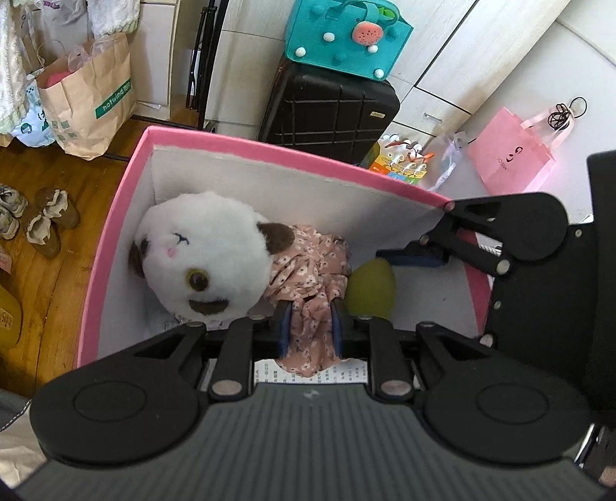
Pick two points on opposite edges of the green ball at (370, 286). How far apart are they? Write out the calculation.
True size ≈ 3.1 cm
Opposite edges: (347, 284), (395, 290)
Size in pixels = √((395 - 347)² + (290 - 284)²) = 48 px
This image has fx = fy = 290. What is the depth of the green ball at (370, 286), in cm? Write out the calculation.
Distance = focal length × true size / size in pixels = 290 × 3.1 / 48 = 18.7 cm
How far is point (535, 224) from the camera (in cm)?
10.6
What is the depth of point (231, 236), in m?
0.126
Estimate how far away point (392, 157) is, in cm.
109.7
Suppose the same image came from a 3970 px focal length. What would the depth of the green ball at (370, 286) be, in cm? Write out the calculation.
Distance = focal length × true size / size in pixels = 3970 × 3.1 / 48 = 256.4 cm
